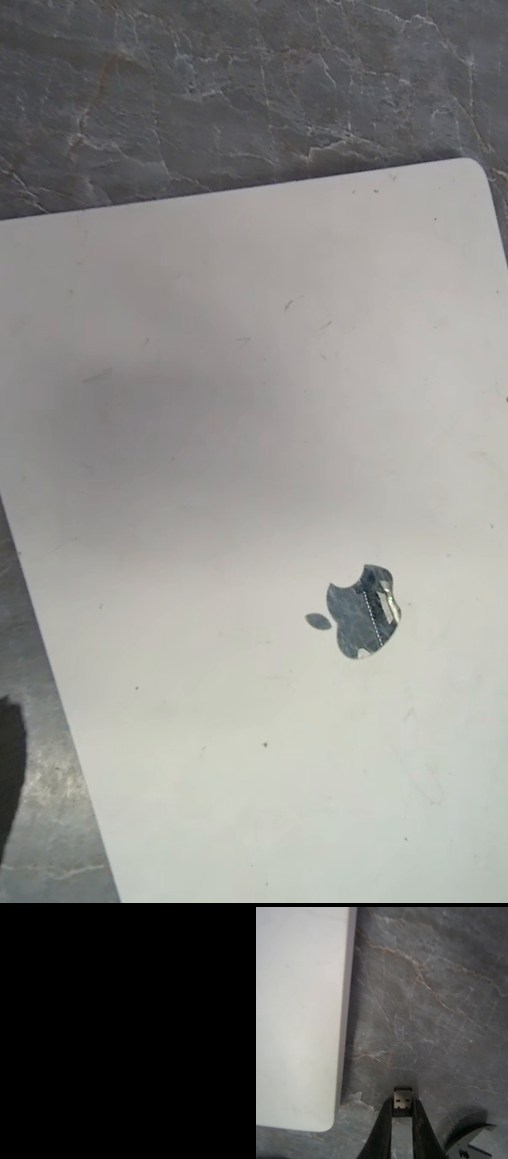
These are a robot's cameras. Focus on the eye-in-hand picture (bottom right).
Which is nearer to the camera, would you say: the tiny dark rectangular USB receiver at pixel (404, 1099) or the grey marble-patterned tabletop at pixel (480, 994)?
grey marble-patterned tabletop
Please give distance of the slim silver-white laptop at pixel (262, 1005) from the grey marble-patterned tabletop at pixel (480, 994). I need it in cm. Digits only.
10.1
ok so point (481, 1061) and point (399, 919), which one is further away from the camera in this shot
point (481, 1061)
Could you estimate how far the slim silver-white laptop at pixel (262, 1005) is from the camera? I need it in cm. Digits only.
6.6
What's the camera's distance to point (265, 962)? I need it in cm. Digits only.
6.0
Work out how far the tiny dark rectangular USB receiver at pixel (404, 1099) is from point (496, 1039). I need it in cm. Digits only.
6.5
Not the pixel distance, the real one: how far is point (481, 1061) from point (361, 929)? I need it in cm. Digits only.
9.2
